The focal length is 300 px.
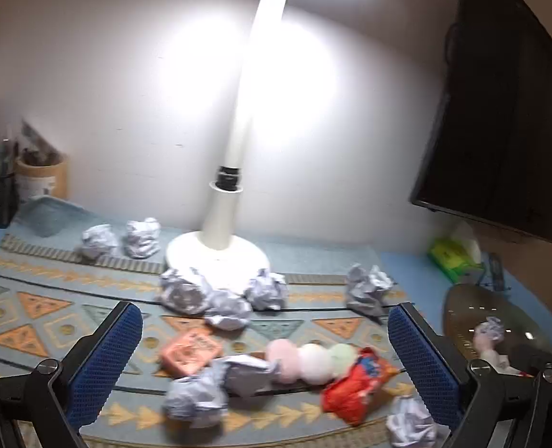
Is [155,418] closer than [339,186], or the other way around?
[155,418]

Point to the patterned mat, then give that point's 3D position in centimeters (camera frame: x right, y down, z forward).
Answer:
(27, 311), at (-28.9, 10.5, 24.1)

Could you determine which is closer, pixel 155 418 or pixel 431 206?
pixel 155 418

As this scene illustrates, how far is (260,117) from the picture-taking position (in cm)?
45.5

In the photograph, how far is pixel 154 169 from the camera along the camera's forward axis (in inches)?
17.71

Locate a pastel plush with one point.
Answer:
[309,362]

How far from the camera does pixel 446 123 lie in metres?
0.417

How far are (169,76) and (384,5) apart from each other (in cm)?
39.6

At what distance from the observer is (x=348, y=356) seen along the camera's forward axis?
300 millimetres

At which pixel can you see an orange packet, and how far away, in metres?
(189,352), 0.266 metres

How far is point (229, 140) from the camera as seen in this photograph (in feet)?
1.301

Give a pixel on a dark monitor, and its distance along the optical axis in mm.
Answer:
(506, 110), 432 mm

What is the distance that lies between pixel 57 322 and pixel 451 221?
81.1 centimetres

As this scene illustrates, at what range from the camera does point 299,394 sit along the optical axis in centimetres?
27.3

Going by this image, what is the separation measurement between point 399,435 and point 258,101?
490mm

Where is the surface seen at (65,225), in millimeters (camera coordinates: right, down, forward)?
(-338, 4, 387)

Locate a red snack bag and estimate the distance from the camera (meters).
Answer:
(355, 383), 0.264 meters

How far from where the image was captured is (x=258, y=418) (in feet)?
0.776

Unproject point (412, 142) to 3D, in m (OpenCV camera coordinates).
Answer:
(0.279, -0.164, 0.537)

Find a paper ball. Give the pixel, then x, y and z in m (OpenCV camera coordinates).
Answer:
[194,395], at (-0.061, 0.132, 0.193)

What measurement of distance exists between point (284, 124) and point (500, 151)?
0.457m

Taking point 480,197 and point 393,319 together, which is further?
point 480,197

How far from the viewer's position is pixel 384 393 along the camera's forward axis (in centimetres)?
29.1
